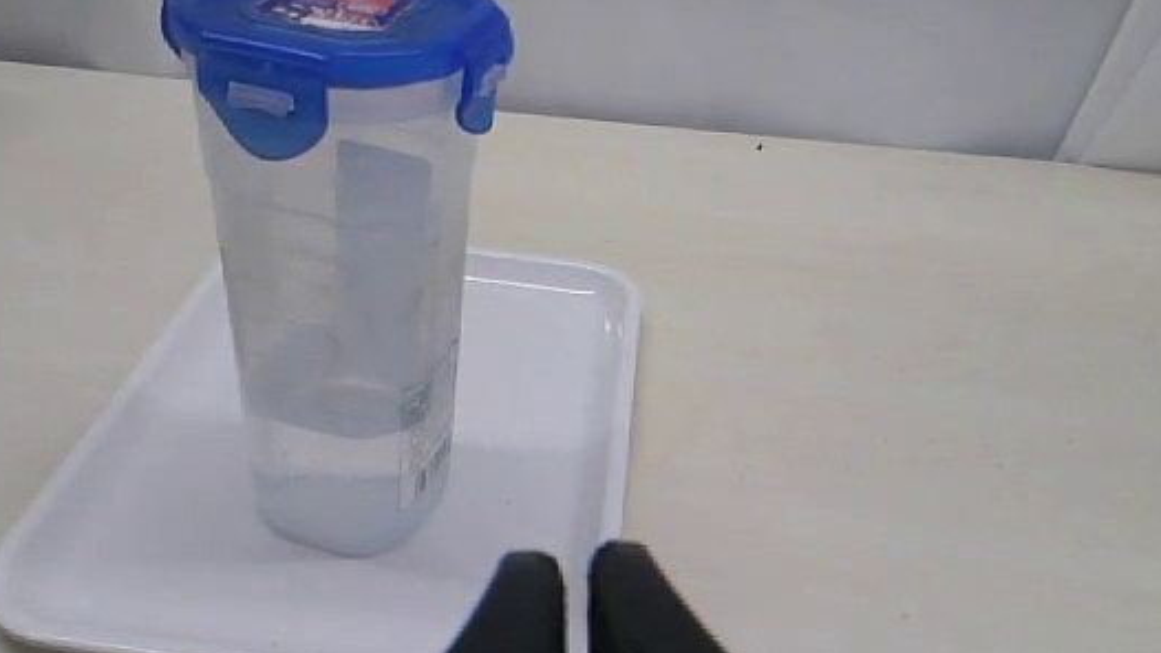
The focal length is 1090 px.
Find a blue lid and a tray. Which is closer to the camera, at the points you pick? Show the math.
Blue lid: at (277, 29), depth ≈ 26.2 cm
Tray: at (144, 559), depth ≈ 37.0 cm
Compare the depths: 26.2 < 37.0
Answer: blue lid
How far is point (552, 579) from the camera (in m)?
0.11
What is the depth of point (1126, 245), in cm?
63.6
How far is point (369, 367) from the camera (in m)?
0.33
